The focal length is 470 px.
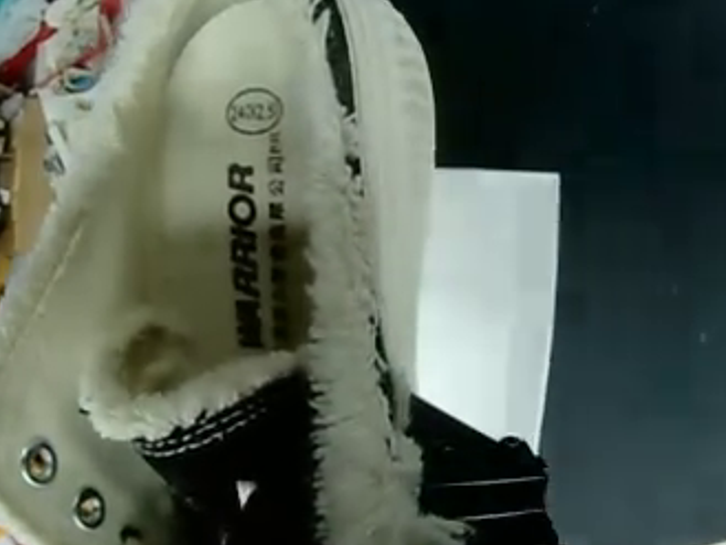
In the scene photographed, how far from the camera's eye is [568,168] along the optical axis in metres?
0.338

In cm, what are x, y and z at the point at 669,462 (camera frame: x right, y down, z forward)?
(29.2, 19.2, 35.5)

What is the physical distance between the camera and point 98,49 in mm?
1101

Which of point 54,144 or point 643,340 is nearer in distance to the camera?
point 643,340

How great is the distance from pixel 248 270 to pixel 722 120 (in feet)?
1.349

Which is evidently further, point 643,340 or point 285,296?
point 643,340

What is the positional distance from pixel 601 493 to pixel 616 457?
0.042m

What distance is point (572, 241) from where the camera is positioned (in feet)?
1.134

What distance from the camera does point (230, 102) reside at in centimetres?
10.3

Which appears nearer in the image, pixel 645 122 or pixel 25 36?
pixel 645 122

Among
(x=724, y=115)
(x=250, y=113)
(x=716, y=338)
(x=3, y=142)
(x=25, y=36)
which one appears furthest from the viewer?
(x=3, y=142)

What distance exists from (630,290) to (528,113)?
0.168m

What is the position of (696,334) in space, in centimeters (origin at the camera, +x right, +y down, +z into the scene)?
(29.2, 6.1, 33.5)

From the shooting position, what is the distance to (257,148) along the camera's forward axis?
10.3 cm

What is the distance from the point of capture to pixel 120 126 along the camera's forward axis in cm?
9.6

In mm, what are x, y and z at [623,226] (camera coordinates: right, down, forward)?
(210, -34, 335)

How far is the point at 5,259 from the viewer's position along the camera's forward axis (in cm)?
131.2

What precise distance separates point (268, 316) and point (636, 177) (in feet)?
1.112

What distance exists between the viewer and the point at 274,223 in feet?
0.343

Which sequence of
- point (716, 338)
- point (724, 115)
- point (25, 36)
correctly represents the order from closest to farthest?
1. point (724, 115)
2. point (716, 338)
3. point (25, 36)

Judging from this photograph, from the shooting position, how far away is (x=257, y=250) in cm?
10.6

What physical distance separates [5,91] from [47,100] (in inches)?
7.34

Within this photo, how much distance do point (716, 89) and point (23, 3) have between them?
5.506 feet
